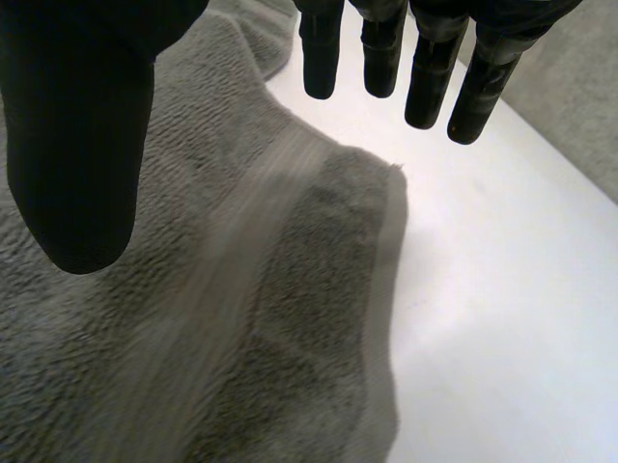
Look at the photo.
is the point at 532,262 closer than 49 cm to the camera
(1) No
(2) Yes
2
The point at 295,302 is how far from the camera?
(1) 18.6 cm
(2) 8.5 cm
1
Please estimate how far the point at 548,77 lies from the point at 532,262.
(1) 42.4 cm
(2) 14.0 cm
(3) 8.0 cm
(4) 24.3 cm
1
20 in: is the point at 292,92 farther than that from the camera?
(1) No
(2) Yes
1
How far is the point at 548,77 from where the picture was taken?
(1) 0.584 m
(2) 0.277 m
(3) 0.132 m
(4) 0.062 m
1
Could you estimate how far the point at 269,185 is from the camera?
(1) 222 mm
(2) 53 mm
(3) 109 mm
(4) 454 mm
1
